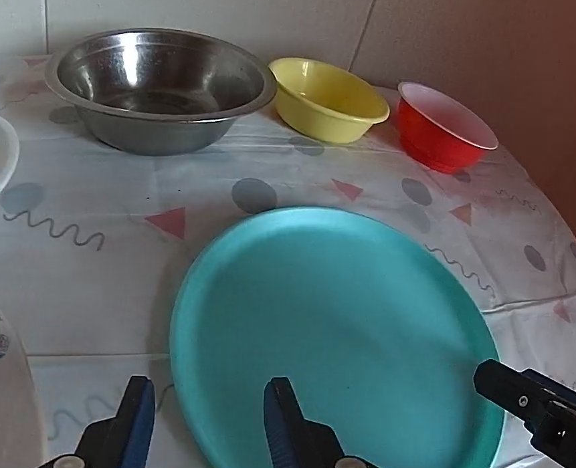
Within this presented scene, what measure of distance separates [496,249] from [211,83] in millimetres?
294

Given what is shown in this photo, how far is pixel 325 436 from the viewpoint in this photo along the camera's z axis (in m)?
0.09

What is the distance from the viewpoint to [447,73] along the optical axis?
60.3 centimetres

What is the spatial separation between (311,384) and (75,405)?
11.5cm

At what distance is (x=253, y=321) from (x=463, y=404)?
5.46 inches

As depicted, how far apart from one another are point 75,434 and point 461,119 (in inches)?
18.12

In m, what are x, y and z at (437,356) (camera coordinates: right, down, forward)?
(0.096, 0.072, 0.237)

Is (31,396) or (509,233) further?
(509,233)

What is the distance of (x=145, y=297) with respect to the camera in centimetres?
20.3

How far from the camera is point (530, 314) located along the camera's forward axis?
0.980 feet

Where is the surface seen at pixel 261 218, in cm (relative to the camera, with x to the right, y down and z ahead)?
(-1.6, -1.0, 25.5)

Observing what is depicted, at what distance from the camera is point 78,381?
0.528 ft

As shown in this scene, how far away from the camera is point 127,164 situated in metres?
0.27

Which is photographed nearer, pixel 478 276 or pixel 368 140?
pixel 478 276

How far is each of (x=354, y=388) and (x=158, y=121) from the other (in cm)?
18.7

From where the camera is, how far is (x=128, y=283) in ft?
0.68

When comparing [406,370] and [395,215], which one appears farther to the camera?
[395,215]

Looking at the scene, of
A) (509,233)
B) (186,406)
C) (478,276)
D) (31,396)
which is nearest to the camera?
(31,396)

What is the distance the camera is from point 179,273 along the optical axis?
221mm

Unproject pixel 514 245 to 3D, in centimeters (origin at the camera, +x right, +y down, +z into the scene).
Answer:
(22.4, 0.4, 36.2)

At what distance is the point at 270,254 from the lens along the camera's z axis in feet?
0.81

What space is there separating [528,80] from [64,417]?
86.6 centimetres

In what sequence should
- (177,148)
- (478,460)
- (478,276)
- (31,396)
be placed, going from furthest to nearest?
(478,276) → (177,148) → (478,460) → (31,396)
